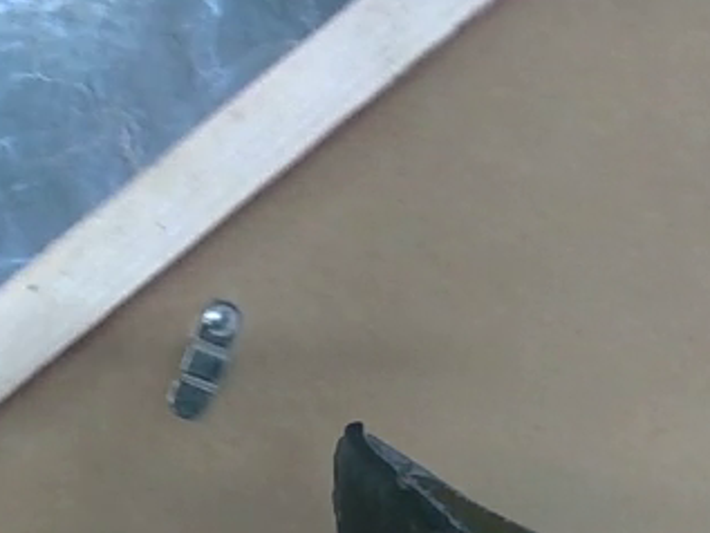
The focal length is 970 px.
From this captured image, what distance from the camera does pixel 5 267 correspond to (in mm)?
179

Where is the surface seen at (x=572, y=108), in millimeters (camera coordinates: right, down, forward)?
(40, -30, 204)

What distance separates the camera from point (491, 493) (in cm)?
20.8

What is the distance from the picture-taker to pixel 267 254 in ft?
0.608

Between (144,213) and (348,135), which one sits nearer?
(144,213)

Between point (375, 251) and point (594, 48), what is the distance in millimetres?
57

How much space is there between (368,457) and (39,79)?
0.323 ft

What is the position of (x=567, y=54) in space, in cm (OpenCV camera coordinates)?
(3.8, -4.0, 20.3)

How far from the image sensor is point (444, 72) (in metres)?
0.194

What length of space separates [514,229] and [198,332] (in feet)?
0.214

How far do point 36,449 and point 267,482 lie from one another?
0.152 feet

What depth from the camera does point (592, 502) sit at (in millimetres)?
214

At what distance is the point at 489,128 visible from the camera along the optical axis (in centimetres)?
19.8

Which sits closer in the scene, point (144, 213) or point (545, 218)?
point (144, 213)

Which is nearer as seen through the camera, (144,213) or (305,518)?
(144,213)

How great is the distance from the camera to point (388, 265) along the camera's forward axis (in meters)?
0.194

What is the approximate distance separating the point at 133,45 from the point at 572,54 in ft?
0.275

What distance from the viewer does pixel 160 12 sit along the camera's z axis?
0.609 feet

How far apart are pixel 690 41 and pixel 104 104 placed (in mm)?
114

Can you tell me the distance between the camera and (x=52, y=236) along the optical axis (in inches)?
7.14

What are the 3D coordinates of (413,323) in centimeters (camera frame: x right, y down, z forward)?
(1.0, 1.2, 19.8)
